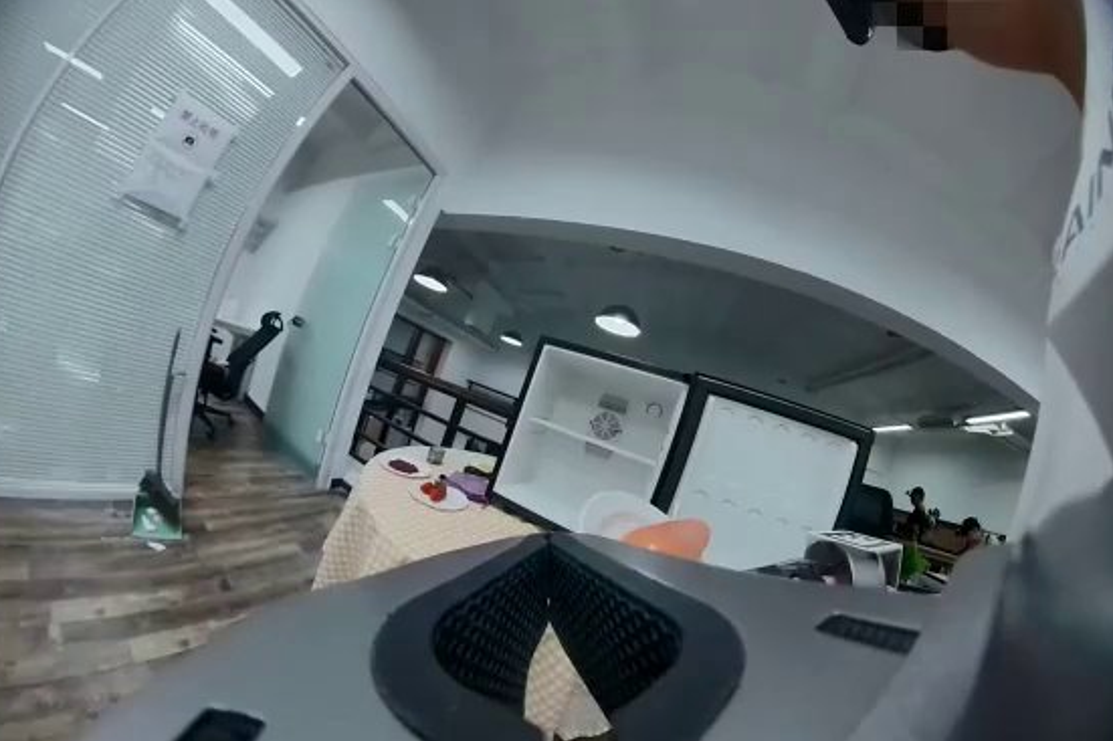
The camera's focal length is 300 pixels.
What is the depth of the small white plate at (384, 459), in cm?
82.9
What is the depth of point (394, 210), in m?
1.82
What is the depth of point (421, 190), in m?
1.79
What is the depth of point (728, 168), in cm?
140.8
